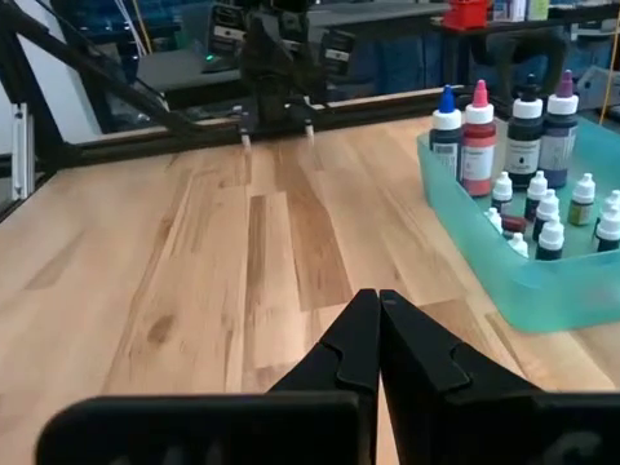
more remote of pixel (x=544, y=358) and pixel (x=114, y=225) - pixel (x=114, y=225)
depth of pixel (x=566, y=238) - 36.4cm
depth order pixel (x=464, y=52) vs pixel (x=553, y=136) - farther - pixel (x=464, y=52)
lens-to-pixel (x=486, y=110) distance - 40.8cm
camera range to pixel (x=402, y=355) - 7.5cm
